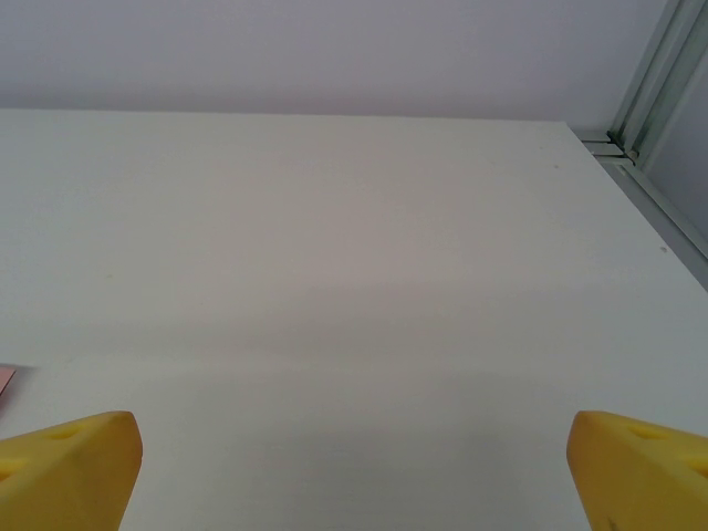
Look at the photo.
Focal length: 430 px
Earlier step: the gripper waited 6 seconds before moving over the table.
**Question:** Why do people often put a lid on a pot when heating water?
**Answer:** It traps the heat so the water boils sooner.

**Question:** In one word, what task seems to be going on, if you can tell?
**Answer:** Unclear

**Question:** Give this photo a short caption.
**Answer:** Gripper over a nearly bare white surface

**Question:** Is pixel x=164, y=277 at a shallower depth than pixel x=263, y=68? (yes/no)
**Answer:** Yes.

**Question:** Let me know the depth of the aluminium frame rail near x=653, y=77. Use millimetres.
**Answer:** 417 mm.

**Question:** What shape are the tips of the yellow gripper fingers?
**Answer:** Blunt and tapered

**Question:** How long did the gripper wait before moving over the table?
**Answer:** 6 seconds

**Question:** What's the length of the vector from the aluminium frame rail near x=653, y=77 to pixel x=503, y=476 (millimetres)?
**Answer:** 430 mm.

